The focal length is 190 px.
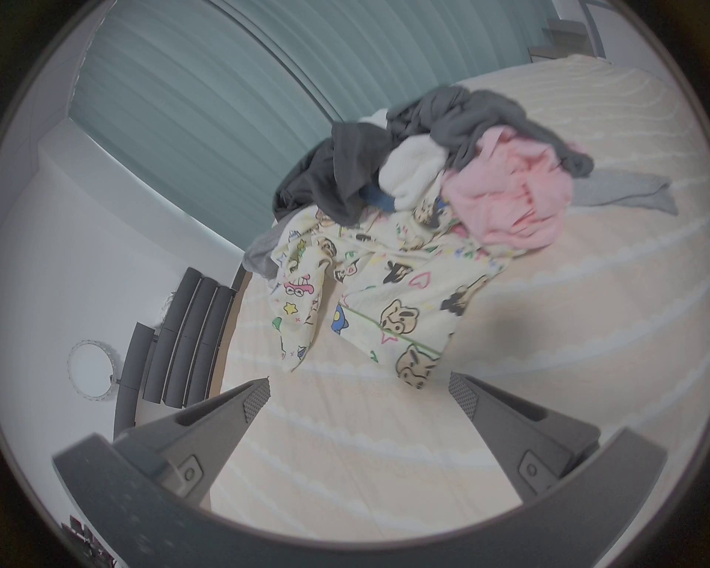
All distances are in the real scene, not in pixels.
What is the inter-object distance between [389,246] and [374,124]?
18.2 cm

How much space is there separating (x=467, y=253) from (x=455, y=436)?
175mm

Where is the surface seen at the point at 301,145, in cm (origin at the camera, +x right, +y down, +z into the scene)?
(-35.0, -91.3, 106.5)

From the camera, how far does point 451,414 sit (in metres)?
0.139

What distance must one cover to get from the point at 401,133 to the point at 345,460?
401 mm

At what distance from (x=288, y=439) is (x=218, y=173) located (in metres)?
1.777

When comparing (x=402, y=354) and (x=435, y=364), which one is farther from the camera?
(x=402, y=354)

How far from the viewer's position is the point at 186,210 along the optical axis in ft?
4.617

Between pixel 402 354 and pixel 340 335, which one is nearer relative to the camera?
pixel 402 354

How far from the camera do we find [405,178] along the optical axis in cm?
22.3

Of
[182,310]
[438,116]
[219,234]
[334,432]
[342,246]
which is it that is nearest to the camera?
[438,116]

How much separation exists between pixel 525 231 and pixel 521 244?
13mm

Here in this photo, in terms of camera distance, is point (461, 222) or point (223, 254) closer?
point (461, 222)

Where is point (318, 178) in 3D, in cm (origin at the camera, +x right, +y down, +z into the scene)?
(-5.9, -17.5, 28.9)

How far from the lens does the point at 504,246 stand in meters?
0.155

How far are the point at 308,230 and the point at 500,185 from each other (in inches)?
11.03

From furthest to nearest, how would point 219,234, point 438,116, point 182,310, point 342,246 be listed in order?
point 219,234, point 182,310, point 342,246, point 438,116

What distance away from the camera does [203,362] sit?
1.335m

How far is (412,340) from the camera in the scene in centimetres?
18.9

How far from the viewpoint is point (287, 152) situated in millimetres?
1107

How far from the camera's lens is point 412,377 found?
0.565 feet

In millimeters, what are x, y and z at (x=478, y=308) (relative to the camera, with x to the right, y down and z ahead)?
(124, 24, 172)

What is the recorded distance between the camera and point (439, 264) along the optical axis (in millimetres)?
187
